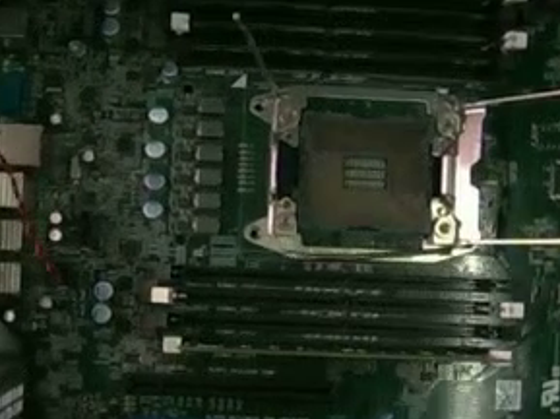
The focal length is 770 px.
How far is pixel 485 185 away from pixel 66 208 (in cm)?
18.5

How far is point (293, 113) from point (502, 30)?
0.317ft

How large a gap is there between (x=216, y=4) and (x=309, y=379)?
0.168 meters

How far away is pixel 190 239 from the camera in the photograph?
0.333 m

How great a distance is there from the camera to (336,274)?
13.30 inches

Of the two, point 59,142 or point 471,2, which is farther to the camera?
point 471,2

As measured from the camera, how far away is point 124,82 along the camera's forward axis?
0.338 meters

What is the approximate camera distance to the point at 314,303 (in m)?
0.335

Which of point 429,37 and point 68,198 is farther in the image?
point 429,37

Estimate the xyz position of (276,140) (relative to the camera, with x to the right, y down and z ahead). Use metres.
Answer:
(-0.002, -0.029, 0.338)

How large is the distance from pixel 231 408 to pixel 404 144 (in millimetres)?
138

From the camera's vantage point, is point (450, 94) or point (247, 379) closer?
point (247, 379)

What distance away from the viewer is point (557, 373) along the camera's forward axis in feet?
1.138

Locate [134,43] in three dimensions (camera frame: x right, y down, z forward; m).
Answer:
(-0.064, -0.073, 0.340)

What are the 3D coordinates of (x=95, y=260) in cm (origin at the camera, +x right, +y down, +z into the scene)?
(-8.0, 2.2, 32.8)

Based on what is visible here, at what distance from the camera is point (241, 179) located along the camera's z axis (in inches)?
13.31

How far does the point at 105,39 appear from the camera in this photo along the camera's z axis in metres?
0.340

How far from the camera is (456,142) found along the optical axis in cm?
34.6

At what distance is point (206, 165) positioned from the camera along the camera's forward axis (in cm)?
33.6

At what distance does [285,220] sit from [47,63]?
0.126 metres

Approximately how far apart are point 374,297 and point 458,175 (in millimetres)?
63
